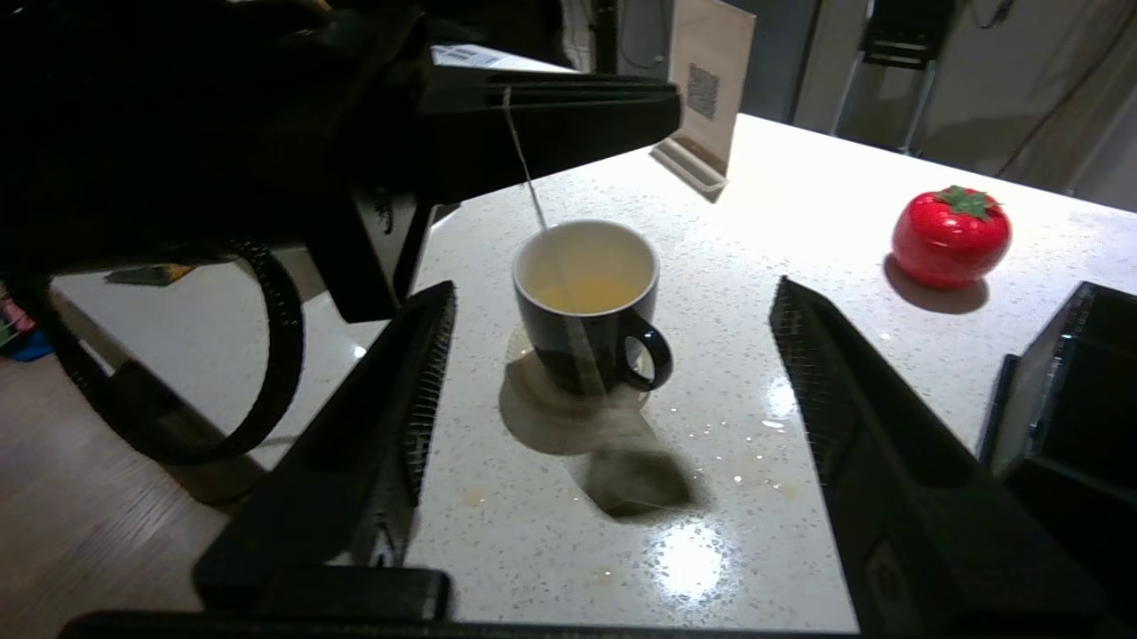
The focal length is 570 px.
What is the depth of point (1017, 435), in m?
0.30
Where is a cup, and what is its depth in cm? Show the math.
Pixel: (586, 264)
Endpoints: (578, 221), (602, 385)
Size in pixels = sqrt((602 - 578)^2 + (385 - 221)^2) = 166 px
Actual size: about 11.0 cm
Depth = focal length * actual size / size in pixels = 570 * 11.0 / 166 = 37.8 cm
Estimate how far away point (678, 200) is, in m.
0.55
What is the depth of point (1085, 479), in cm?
26.8
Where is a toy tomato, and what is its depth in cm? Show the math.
Pixel: (953, 227)
Endpoints: (940, 287), (962, 187)
Size in pixels = sqrt((962 - 940)^2 + (287 - 187)^2) = 102 px
Actual size: about 7.8 cm
Depth = focal length * actual size / size in pixels = 570 * 7.8 / 102 = 43.6 cm
